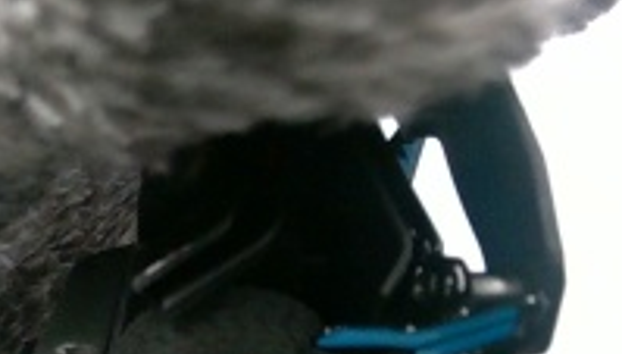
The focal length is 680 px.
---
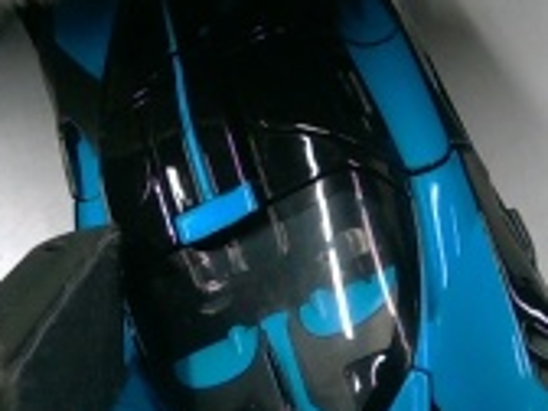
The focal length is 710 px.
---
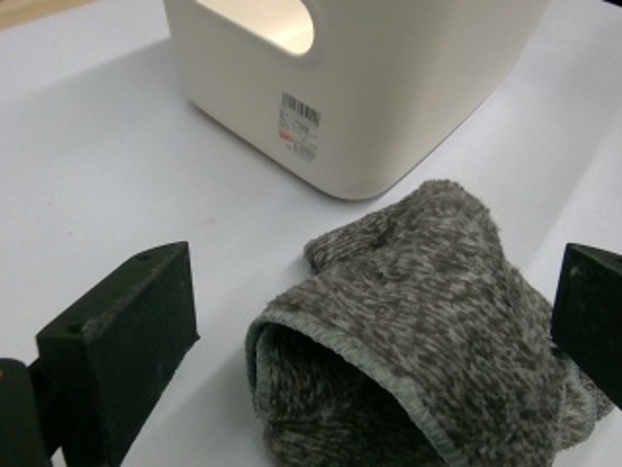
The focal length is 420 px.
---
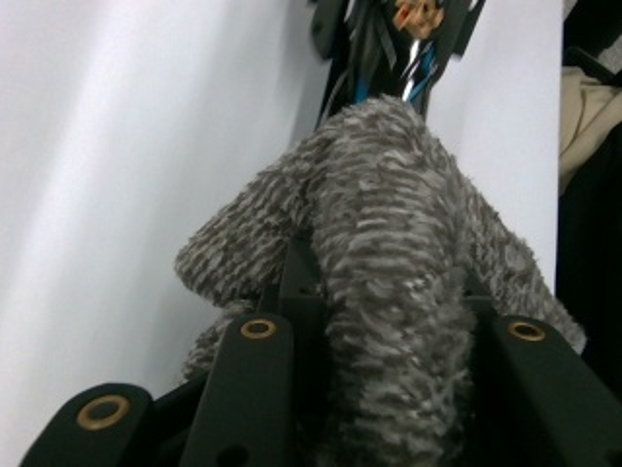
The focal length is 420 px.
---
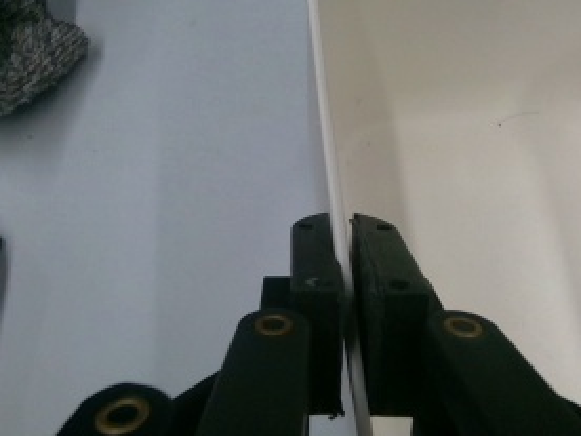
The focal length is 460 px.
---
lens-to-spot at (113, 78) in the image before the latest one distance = 195mm
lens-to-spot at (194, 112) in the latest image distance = 253mm
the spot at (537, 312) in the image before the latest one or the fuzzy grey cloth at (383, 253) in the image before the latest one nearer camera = the fuzzy grey cloth at (383, 253) in the image before the latest one
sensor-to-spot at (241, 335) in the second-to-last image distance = 70mm
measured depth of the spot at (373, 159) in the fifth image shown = 236mm
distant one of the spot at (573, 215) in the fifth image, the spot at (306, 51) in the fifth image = the spot at (306, 51) in the fifth image
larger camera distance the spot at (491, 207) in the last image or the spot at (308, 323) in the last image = the spot at (491, 207) in the last image
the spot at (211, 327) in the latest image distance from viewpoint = 221mm
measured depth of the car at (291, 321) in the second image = 83mm
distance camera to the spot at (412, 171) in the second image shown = 88mm
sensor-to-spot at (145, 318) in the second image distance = 90mm
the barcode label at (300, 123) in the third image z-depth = 223mm
